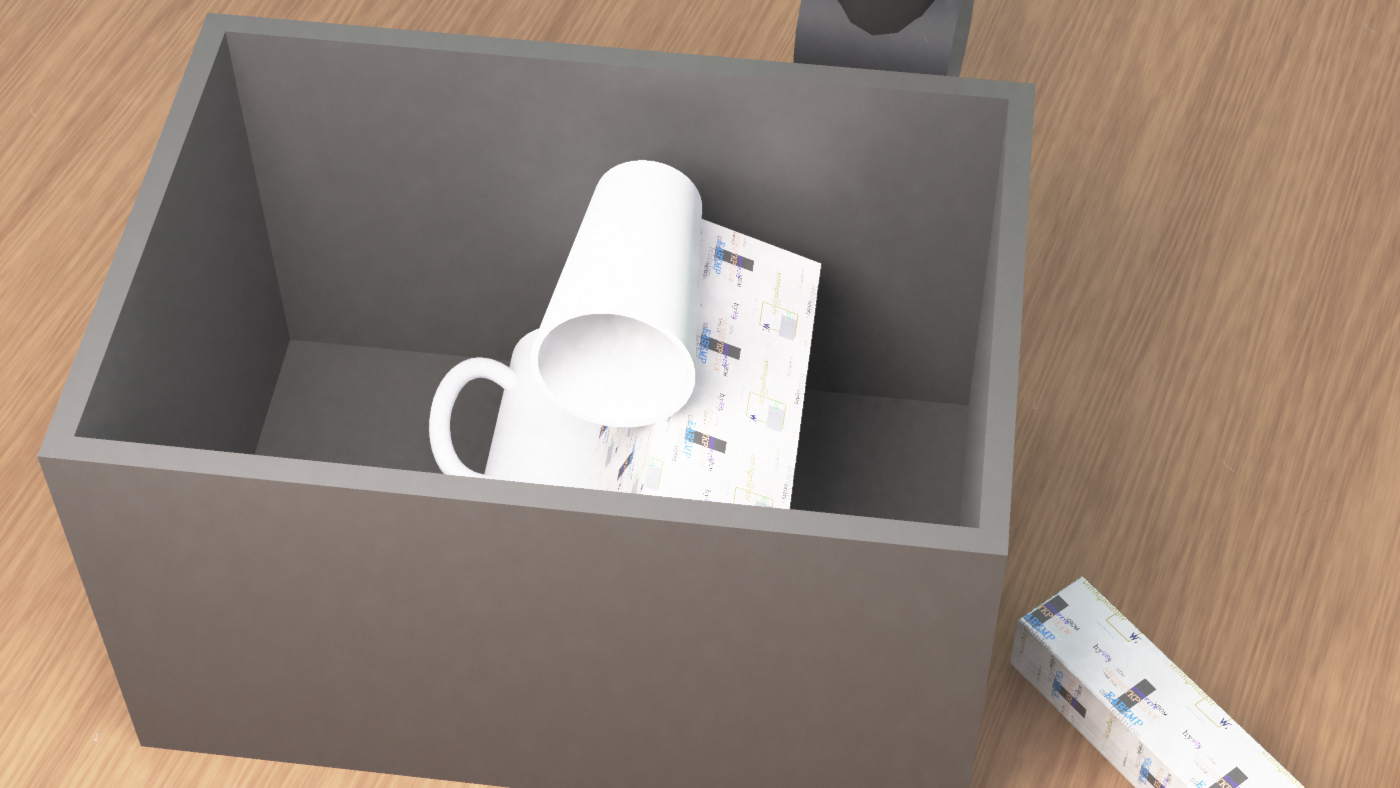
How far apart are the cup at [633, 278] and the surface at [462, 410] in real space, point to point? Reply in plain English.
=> It's about 0.8ft.
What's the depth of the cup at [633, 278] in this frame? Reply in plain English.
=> I'd say 3.3ft.
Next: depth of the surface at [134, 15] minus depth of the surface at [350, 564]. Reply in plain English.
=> About 1.5ft further away.
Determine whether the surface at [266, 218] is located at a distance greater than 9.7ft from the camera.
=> No
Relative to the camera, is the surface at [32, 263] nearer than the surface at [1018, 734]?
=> No
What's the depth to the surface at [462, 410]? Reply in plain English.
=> Somewhere near 4.0ft.
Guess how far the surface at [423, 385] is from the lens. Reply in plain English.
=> Around 4.1ft.
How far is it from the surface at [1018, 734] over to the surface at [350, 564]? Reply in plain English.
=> They're about 1.1ft apart.
